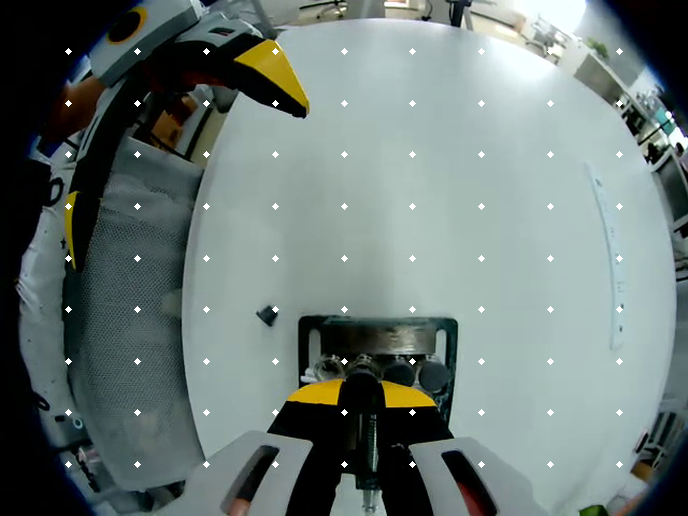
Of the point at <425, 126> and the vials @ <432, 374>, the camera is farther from the point at <425, 126>.
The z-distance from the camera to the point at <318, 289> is 7.9 inches.
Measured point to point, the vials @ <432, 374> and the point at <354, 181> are 7.2 inches apart.
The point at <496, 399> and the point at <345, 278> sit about 7.6 inches from each other.
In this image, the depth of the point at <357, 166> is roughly 8.4 inches.
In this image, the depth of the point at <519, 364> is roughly 6.9 inches.
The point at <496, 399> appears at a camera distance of 6.8 inches.
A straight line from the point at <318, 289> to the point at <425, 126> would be 8.6 inches long.
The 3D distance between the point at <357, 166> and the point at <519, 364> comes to 10.4 inches.
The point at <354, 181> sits 8.4 inches from the camera.
